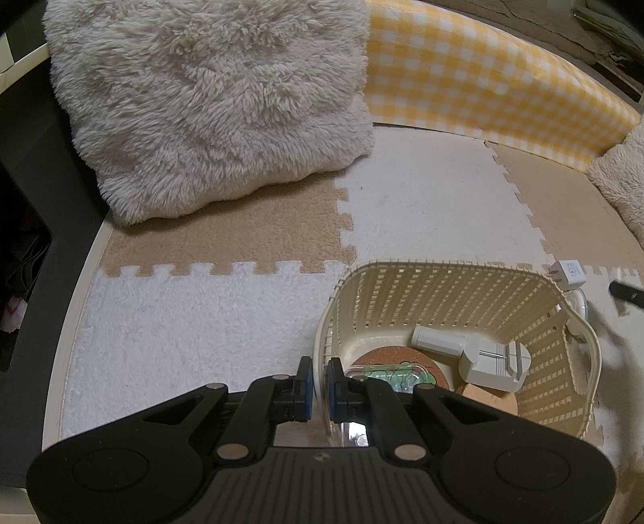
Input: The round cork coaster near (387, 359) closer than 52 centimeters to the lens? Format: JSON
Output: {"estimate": true}
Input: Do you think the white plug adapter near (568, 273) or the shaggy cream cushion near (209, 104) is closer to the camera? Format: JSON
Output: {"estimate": "shaggy cream cushion"}
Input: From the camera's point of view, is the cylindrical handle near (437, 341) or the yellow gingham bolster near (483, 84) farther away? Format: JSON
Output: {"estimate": "yellow gingham bolster"}
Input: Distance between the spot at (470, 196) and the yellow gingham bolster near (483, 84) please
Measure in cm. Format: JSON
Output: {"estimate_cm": 20.3}
